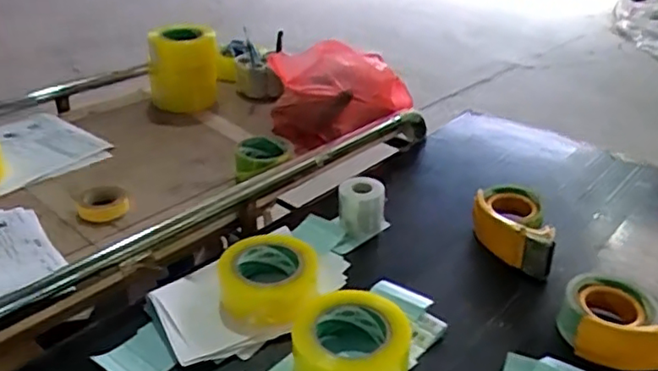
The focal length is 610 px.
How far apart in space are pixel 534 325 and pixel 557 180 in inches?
14.46

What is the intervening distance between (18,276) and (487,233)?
0.63 meters

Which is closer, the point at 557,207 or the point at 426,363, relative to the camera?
the point at 426,363

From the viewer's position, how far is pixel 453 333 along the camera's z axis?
0.74m

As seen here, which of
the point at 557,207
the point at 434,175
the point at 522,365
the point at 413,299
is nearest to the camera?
the point at 522,365

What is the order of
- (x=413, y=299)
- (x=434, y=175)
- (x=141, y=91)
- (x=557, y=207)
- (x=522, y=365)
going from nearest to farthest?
1. (x=522, y=365)
2. (x=413, y=299)
3. (x=557, y=207)
4. (x=434, y=175)
5. (x=141, y=91)

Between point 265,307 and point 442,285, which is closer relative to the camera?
point 265,307

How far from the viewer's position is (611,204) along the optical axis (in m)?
1.00

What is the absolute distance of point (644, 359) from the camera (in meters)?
0.69

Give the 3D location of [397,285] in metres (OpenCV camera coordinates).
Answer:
(0.090, 0.133, 0.809)

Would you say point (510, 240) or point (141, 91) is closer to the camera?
point (510, 240)

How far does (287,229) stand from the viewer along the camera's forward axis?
924 mm

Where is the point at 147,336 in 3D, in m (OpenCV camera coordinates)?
(-0.219, 0.182, 0.737)

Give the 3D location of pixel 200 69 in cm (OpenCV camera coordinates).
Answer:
(-25.0, -22.4, 118.3)

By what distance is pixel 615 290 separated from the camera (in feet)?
2.39

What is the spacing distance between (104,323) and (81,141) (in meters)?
0.40

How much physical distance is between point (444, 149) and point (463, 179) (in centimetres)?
12.0

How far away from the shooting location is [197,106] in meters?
1.25

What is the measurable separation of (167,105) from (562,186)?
0.74 meters

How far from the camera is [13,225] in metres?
0.84

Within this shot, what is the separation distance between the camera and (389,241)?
0.93 meters

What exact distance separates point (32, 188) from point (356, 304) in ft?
1.83

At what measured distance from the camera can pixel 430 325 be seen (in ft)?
2.45
